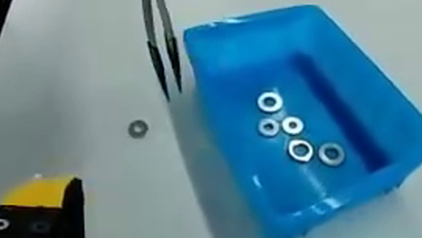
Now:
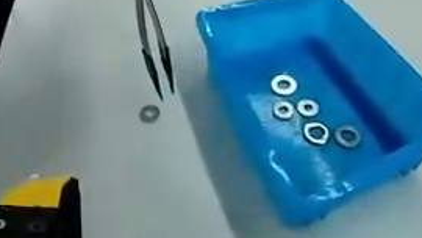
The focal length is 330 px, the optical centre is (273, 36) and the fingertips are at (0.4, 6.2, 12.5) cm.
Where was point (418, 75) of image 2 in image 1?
[401, 95]
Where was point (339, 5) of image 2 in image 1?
[326, 23]
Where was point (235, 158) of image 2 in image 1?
[220, 175]
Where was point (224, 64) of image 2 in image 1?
[210, 82]
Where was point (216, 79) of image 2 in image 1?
[203, 96]
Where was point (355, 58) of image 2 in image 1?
[341, 76]
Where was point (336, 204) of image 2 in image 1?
[318, 221]
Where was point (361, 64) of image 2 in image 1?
[347, 82]
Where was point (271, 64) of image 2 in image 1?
[257, 81]
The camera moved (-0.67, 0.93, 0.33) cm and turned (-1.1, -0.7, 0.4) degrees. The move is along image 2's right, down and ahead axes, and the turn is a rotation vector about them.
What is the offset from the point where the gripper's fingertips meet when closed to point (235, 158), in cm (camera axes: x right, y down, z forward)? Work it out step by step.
Same point in image 1: (220, 175)
Lens distortion: too large to triangulate
Depth by eye ≈ 21.0 cm
Right of the camera ≈ -2.6 cm
Down from the camera ≈ 8.2 cm
From the fingertips = (right, down, depth) - fingertips = (-2.6, 8.2, 21.0) - (0.4, 6.2, 12.5) = (-3.0, 2.0, 8.5) cm
Between the fingers? no
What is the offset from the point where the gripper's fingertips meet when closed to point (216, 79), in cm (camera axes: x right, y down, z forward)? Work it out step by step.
Same point in image 1: (203, 96)
Lens distortion: too large to triangulate
Depth by eye ≈ 25.2 cm
Right of the camera = (x - centre x) · depth / focal length = (216 - 273) · 25.2 / 330 = -4.4 cm
Down from the camera = (y - centre y) · depth / focal length = (79 - 36) · 25.2 / 330 = 3.3 cm
From the fingertips = (right, down, depth) - fingertips = (-4.4, 3.3, 25.2) - (0.4, 6.2, 12.5) = (-4.8, -2.9, 12.7) cm
Between the fingers? no
